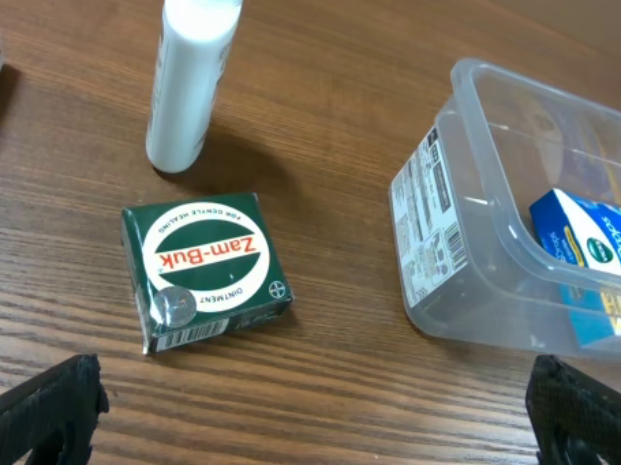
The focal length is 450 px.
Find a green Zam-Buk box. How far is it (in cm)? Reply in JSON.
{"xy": [209, 280], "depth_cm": 18.8}
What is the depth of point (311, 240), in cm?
25.7
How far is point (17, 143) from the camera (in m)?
0.222
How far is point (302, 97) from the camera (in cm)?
32.6
